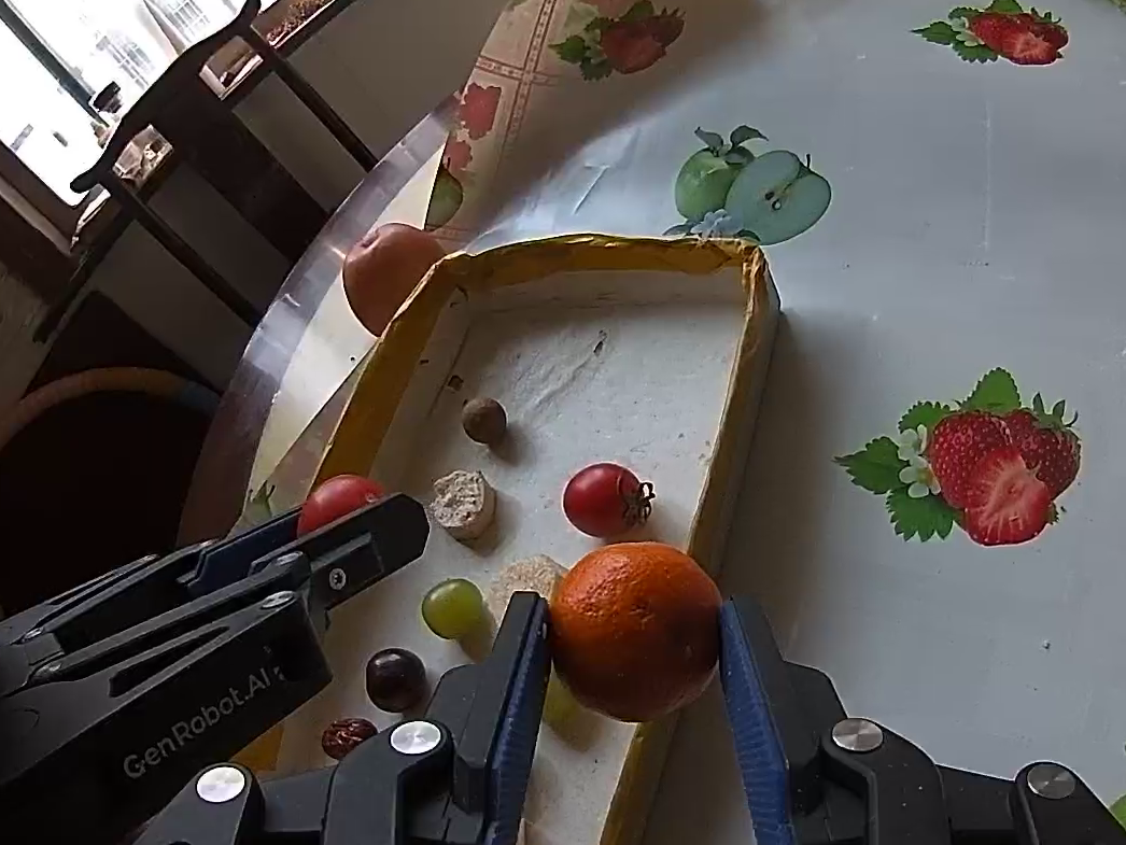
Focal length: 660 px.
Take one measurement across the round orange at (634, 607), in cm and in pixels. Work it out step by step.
Real size ≈ 3.4 cm
Endpoints: (634, 543), (634, 720)
Size in the image = 720 - 543 = 177 px
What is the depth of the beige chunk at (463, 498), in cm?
30.2
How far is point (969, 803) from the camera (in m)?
0.067
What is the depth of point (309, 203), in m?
1.063
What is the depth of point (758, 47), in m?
0.357
